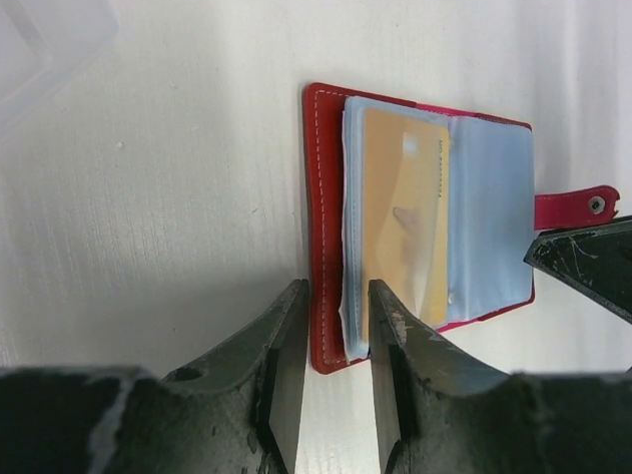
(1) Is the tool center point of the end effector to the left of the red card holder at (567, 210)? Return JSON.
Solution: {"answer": true}
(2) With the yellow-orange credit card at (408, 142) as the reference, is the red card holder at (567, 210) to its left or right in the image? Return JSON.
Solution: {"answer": "right"}
